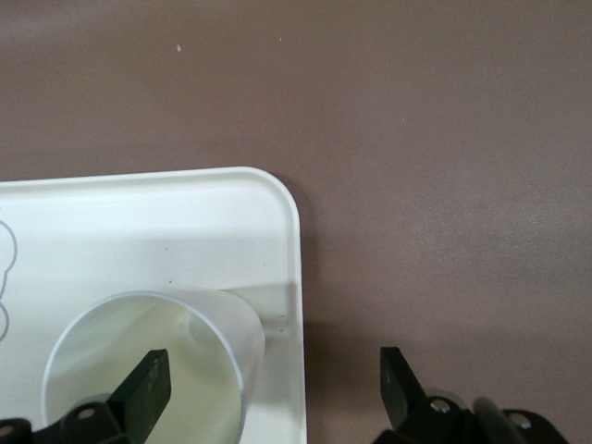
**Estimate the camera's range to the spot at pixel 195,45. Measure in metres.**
~0.223 metres.

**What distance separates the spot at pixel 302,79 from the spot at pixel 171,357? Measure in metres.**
~0.181 metres.

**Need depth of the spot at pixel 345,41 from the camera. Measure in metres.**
~0.212 metres.

